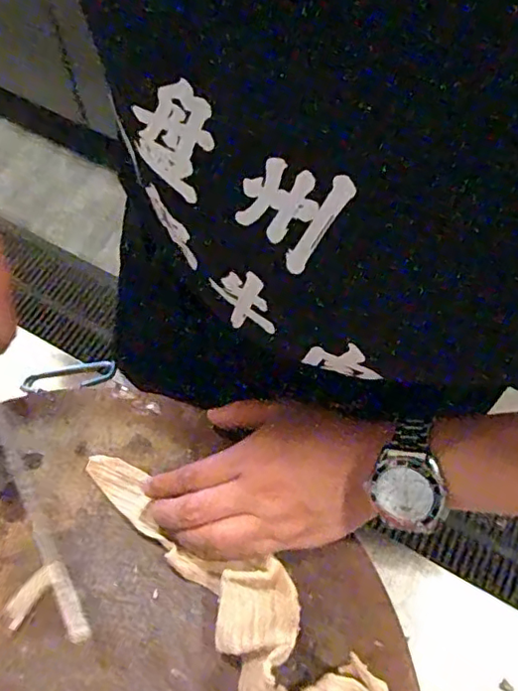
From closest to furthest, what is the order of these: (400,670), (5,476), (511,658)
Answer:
(400,670) → (5,476) → (511,658)

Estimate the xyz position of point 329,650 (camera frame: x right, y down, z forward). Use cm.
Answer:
(4.2, 18.2, 35.3)

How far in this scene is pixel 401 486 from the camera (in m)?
0.340

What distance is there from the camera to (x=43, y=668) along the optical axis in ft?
1.143

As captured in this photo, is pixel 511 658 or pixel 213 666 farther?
pixel 511 658

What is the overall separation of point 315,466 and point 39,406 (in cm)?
20.7

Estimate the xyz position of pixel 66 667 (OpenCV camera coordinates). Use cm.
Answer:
(-11.6, 19.4, 34.9)

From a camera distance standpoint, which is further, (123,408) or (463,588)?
(463,588)

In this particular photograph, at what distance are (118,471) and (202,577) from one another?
0.294 feet

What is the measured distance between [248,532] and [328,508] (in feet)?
0.168

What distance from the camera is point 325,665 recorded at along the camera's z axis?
348 millimetres

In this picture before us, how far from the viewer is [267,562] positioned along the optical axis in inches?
14.45

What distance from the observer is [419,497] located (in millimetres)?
333

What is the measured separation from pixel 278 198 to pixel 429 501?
19.1 cm

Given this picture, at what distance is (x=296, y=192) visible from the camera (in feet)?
0.792

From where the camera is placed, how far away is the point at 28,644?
13.91 inches

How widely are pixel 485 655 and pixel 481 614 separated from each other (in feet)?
0.111

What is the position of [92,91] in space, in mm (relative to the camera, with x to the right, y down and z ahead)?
(-103, -158, 354)

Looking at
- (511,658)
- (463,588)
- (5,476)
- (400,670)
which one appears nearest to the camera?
(400,670)

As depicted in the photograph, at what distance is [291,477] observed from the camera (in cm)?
35.4

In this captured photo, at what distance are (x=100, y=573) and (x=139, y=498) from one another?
0.052 metres

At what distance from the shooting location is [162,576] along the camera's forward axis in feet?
1.233

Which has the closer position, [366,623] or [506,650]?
[366,623]
